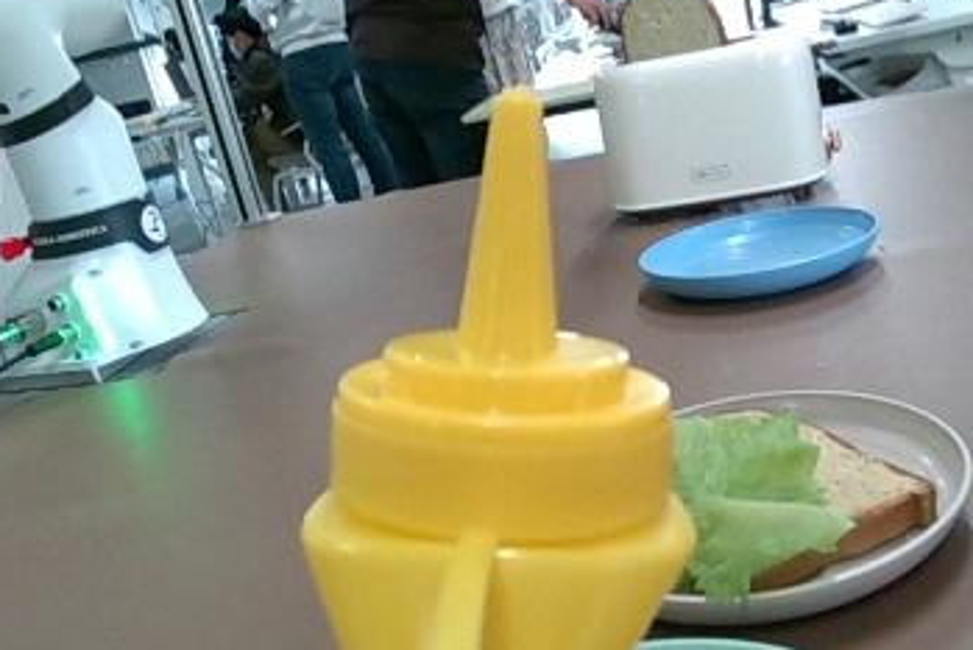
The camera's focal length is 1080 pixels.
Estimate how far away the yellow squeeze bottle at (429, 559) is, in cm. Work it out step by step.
True span ≈ 3.9 cm
Opposite edges: (306, 528), (651, 616)
Span in the image = √((651 − 306)² + (616 − 528)²) = 356 px
Distance = focal length × true span ÷ span in the image = 1080 × 3.9 ÷ 356 = 11.8 cm
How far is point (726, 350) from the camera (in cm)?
74.7
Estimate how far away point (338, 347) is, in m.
0.96
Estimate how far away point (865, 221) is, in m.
0.90
